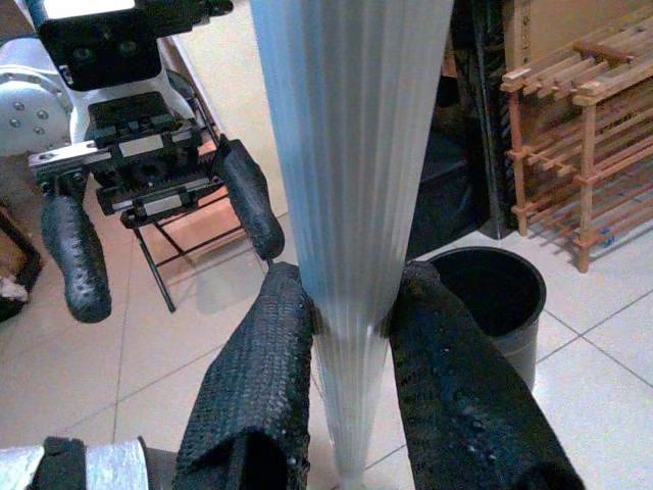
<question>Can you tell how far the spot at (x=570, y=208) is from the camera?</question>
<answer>115.5 cm.</answer>
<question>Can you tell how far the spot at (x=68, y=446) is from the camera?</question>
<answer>29.0 cm.</answer>
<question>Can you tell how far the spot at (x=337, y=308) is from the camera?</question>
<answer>8.2 cm.</answer>
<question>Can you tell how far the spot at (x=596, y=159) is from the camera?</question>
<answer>101.3 cm.</answer>
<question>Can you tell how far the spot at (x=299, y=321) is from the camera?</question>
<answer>7.4 cm.</answer>
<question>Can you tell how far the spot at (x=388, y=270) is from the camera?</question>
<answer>7.3 cm.</answer>
